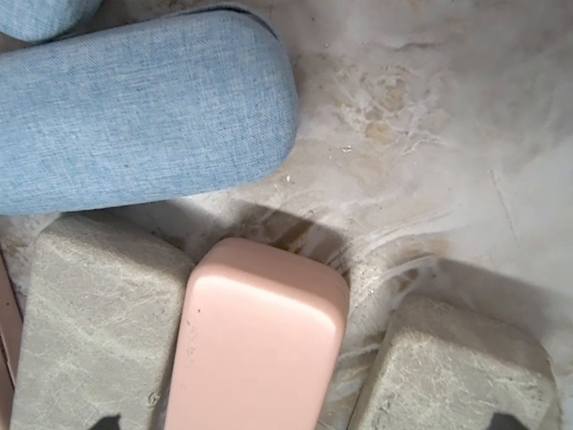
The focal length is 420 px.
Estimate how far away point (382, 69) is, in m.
0.16
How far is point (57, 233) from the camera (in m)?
0.17
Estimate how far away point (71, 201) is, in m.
0.17
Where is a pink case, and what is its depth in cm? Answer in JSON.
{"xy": [265, 300], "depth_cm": 16.7}
